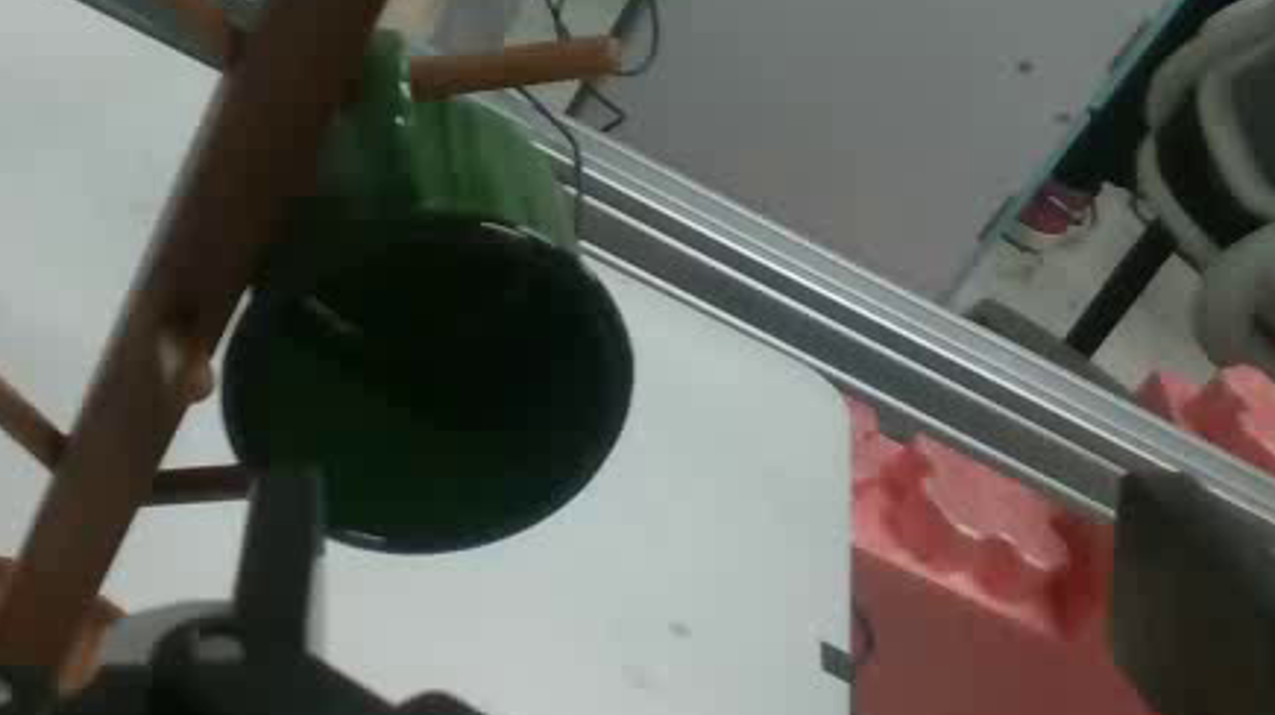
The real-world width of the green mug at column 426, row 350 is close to 8.5 centimetres.
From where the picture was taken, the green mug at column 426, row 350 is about 45.7 centimetres away.
